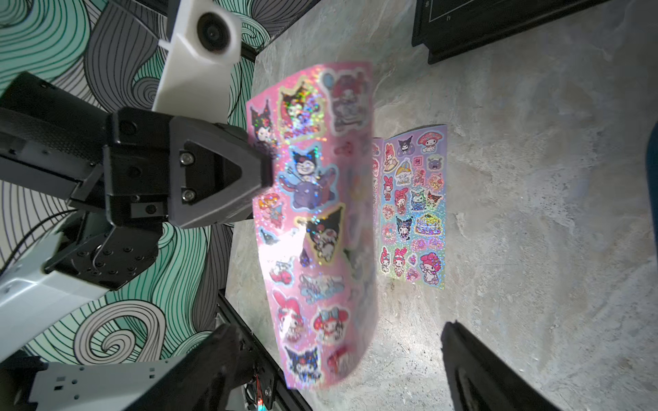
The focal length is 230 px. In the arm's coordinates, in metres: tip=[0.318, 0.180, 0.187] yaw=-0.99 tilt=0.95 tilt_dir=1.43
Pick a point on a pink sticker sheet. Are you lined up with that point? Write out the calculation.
Pink sticker sheet: pixel (309, 117)
Going straight down, the gripper lands at: (477, 276)
Gap right in the image ≈ -0.006 m
Gap up in the image ≈ 0.087 m
Image right, in the arm's axes = (cos(yaw), sin(yaw)) = (cos(-0.99), sin(-0.99)) = (0.549, -0.836)
Image up, in the arm's axes = (-sin(yaw), cos(yaw)) = (0.836, 0.549)
Move = gap right × image right + gap up × image up = -0.006 × (0.549, -0.836) + 0.087 × (0.836, 0.549) = (0.069, 0.053) m
Goal = tip + move = (0.318, 0.180) + (0.069, 0.053) = (0.387, 0.233) m
Length of the move = √(0.069² + 0.053²) = 0.087 m
Lined up (within 0.02 m)? 0.087 ≥ 0.02, so no
